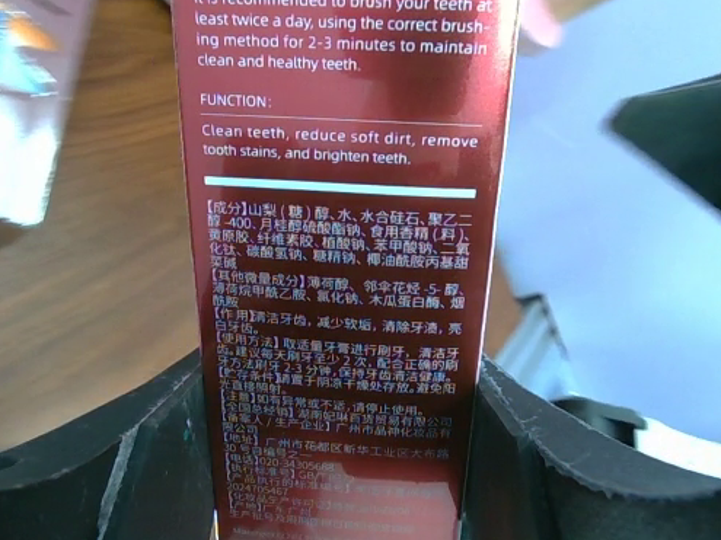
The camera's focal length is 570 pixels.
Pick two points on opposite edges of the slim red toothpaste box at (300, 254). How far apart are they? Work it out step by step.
Physical size ≈ 5.5 cm
Edges: (194, 254), (491, 254)
Size in pixels = 491 − 194 = 297 px
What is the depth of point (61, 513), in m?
0.061
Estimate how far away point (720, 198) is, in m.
0.235
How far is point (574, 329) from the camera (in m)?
0.746
